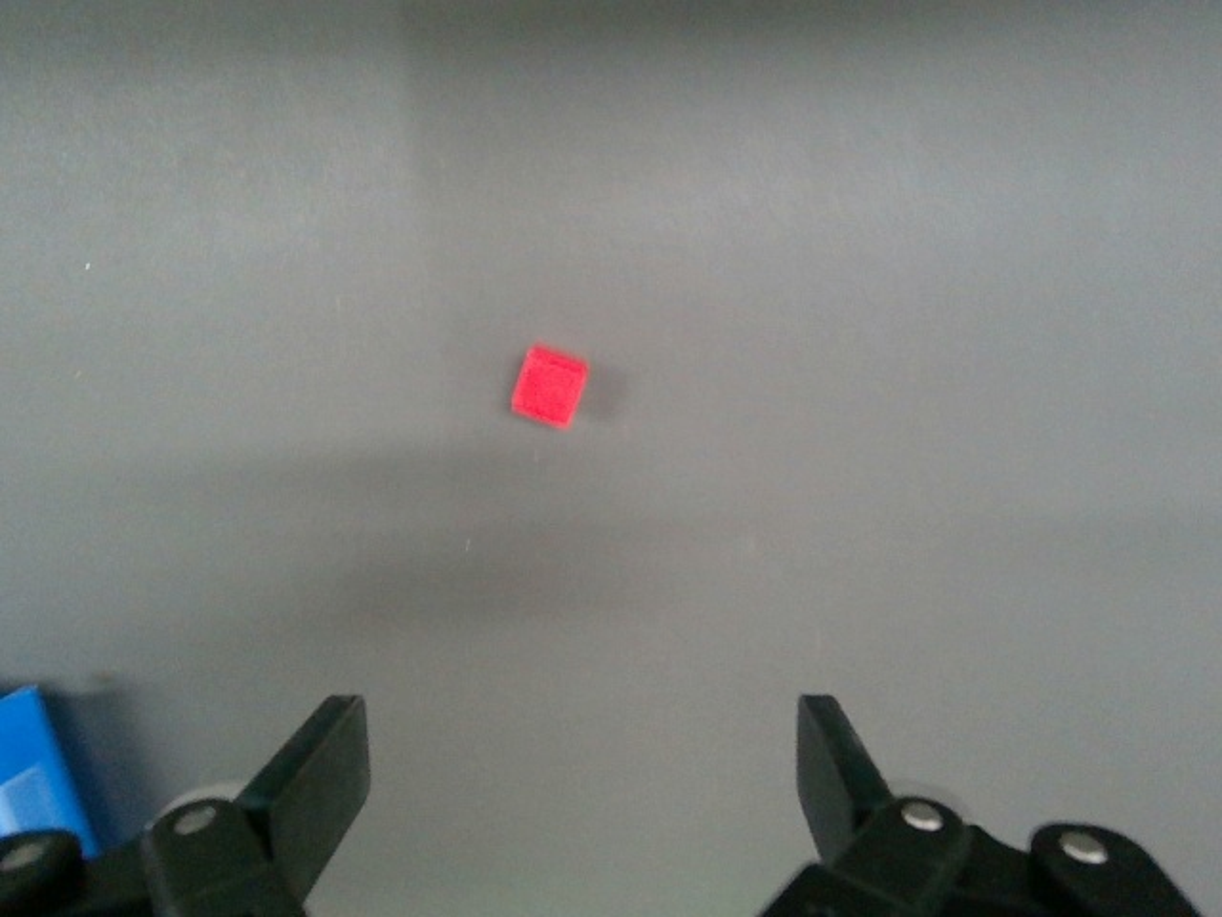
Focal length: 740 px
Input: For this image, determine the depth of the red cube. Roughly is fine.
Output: 45cm from the camera.
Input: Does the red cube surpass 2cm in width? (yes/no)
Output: Yes.
